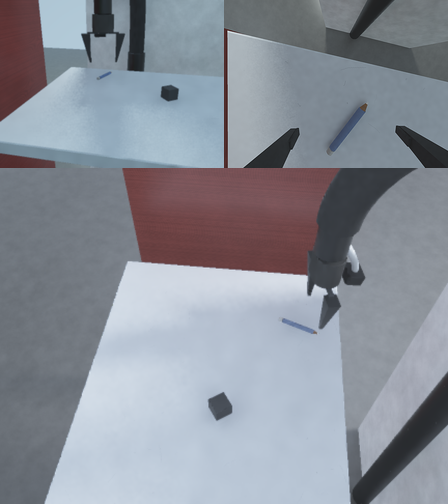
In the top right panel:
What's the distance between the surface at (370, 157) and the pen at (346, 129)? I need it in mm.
69 mm
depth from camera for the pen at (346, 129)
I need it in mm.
Depth: 135 mm.
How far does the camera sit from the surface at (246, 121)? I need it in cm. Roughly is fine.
I'd say 14 cm.
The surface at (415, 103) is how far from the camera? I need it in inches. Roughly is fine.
It's roughly 5 in from the lens.
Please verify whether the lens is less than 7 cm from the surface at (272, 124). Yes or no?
no
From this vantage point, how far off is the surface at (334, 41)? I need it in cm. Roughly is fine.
The depth is 91 cm.
